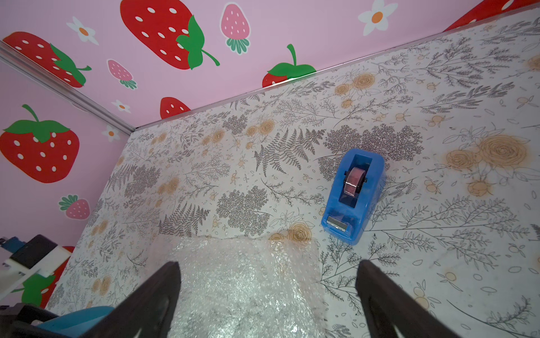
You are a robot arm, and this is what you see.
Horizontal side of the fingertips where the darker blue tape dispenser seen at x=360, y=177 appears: right
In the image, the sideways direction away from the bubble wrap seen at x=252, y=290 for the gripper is right.
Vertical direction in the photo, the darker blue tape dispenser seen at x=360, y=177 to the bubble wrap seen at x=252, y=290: down.
